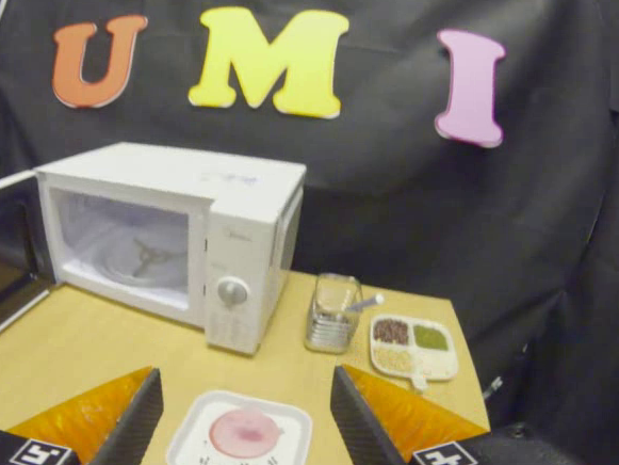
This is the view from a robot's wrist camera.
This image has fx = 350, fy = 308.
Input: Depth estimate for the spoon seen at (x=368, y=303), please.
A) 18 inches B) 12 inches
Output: A) 18 inches
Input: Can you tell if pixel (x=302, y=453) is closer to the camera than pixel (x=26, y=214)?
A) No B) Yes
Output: B) Yes
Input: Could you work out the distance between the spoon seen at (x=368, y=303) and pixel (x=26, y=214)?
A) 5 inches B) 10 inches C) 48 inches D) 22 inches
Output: D) 22 inches
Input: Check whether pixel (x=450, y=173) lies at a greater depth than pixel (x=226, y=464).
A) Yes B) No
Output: A) Yes
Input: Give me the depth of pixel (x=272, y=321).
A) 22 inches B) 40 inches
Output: A) 22 inches
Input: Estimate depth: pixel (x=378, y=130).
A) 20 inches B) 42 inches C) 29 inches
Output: C) 29 inches
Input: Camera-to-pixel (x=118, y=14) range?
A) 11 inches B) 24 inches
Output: B) 24 inches
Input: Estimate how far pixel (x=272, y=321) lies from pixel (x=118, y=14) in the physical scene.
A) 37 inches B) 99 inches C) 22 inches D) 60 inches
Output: A) 37 inches
